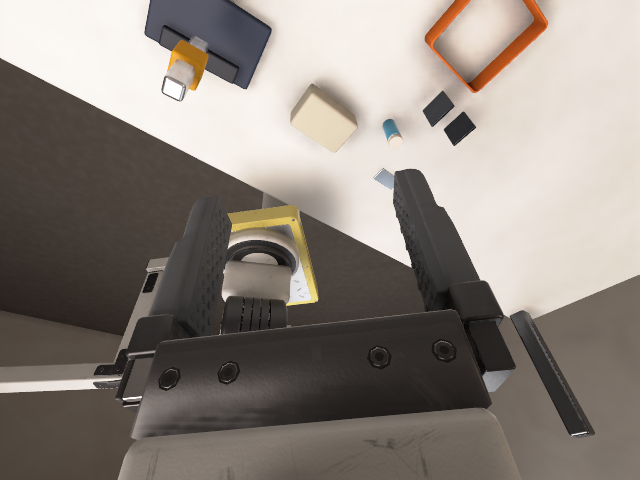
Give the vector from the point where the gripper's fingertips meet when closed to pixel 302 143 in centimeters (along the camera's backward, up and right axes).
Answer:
(-41.5, 15.0, -2.5)

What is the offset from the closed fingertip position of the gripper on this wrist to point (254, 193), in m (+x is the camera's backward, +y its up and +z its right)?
(-1.617, 0.240, -0.358)

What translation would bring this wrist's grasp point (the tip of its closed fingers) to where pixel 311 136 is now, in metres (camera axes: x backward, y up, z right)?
(-0.362, 0.144, -0.008)

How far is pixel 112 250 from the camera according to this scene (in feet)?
6.65

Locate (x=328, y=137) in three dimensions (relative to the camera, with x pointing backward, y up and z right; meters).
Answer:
(-0.494, 0.161, 0.013)

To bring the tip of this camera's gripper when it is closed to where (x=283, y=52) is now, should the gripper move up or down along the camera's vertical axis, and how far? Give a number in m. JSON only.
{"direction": "up", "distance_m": 0.244}

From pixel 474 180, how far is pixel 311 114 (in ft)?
1.19

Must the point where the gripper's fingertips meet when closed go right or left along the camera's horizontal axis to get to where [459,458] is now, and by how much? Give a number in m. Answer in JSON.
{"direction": "right", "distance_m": 0.027}

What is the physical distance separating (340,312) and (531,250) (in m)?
2.10

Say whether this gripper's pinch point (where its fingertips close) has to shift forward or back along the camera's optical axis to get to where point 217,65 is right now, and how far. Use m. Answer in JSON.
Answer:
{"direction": "forward", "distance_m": 0.298}

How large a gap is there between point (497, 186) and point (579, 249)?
37.6 centimetres

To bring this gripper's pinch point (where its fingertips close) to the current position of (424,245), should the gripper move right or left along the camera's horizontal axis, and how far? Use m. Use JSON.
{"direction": "right", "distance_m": 0.036}

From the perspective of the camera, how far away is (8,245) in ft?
6.38

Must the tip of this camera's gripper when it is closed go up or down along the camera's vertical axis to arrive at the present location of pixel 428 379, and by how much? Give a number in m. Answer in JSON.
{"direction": "down", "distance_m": 0.043}

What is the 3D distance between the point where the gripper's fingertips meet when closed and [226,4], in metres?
0.39

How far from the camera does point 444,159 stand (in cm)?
58.4

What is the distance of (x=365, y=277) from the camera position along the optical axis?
240.3cm

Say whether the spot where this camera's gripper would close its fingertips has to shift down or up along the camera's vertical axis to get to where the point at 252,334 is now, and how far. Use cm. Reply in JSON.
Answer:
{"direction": "down", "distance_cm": 3.8}

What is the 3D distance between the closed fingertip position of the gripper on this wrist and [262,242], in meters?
0.38

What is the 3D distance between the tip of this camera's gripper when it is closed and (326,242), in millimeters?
1953
